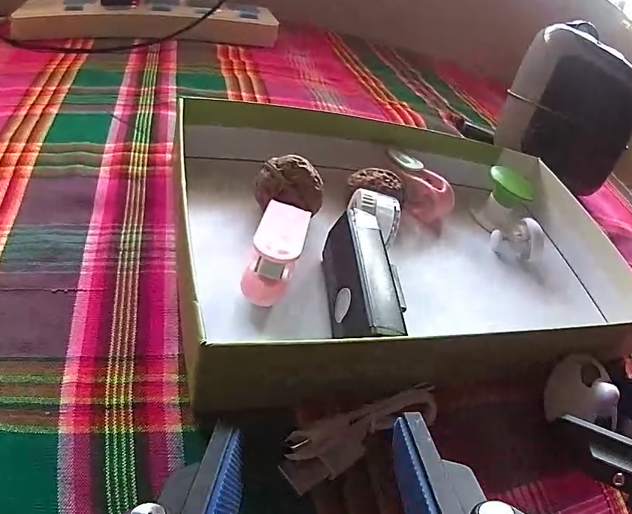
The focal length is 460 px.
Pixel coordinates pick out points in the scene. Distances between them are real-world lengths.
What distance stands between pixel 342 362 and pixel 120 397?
0.071m

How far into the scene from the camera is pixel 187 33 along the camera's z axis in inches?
14.88

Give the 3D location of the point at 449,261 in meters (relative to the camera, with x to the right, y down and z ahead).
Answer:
(0.069, 0.001, 0.230)

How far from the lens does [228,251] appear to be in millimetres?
190

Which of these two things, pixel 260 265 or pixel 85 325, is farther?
pixel 260 265

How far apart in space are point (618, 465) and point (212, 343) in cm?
14.1

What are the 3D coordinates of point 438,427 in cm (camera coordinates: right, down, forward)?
(4.5, 6.2, 15.6)

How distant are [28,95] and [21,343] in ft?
0.665

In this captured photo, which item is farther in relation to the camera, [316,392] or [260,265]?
[260,265]

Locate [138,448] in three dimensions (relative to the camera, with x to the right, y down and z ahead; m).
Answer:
(-0.054, 0.056, 0.121)

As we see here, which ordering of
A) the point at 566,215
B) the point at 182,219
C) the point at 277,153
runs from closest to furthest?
the point at 182,219 < the point at 277,153 < the point at 566,215

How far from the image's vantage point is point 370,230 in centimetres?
18.2

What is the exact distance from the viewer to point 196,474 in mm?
87

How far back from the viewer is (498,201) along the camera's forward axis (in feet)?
0.858

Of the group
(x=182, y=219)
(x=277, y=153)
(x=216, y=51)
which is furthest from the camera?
(x=216, y=51)

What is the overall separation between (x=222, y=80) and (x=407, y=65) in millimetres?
276

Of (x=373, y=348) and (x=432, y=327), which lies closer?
(x=373, y=348)

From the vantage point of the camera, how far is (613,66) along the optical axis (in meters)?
0.288

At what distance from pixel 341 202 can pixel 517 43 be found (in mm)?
537

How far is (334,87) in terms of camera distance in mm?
373

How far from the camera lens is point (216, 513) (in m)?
0.078

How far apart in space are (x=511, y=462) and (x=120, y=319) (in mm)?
156

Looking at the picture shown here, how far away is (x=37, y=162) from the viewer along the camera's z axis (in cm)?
20.3
